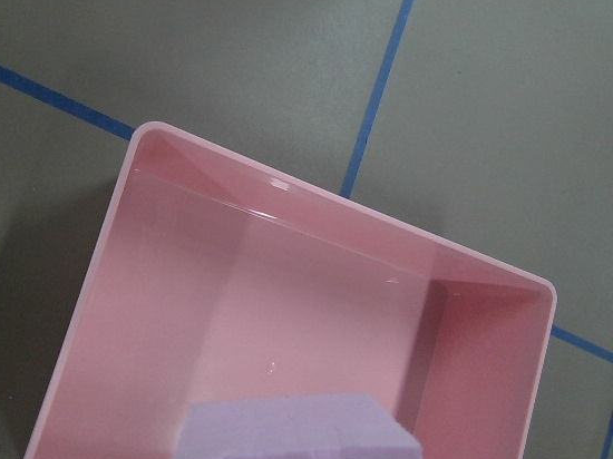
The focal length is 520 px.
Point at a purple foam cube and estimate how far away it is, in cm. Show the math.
Pixel: (334, 450)
Edge pixels: (177, 450), (420, 450)
Size in the image = 420 - 177 = 243 px
True size ≈ 6.3 cm
Distance from the camera = focal length × true size / size in the image = 520 × 6.3 / 243 = 13.5 cm
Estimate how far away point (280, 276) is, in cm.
41.1
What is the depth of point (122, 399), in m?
0.366
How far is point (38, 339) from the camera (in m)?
0.348
